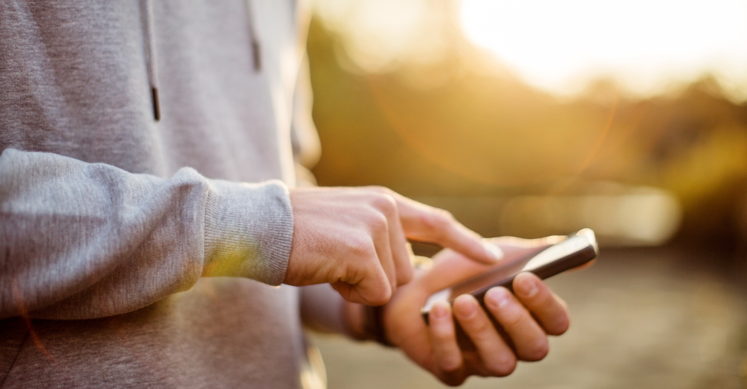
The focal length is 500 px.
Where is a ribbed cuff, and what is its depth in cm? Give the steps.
Position in the image: (248, 231)
Edge pixels: (244, 183), (252, 278)
Apparent size = sqrt((252 - 244)**2 + (278 - 183)**2) = 95 px
Physical size ~ 7.5 cm
Depth = focal length * physical size / apparent size = 500 * 7.5 / 95 = 39.5 cm
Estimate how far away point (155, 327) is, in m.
0.416
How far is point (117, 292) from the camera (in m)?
0.365
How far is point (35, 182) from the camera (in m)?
0.339
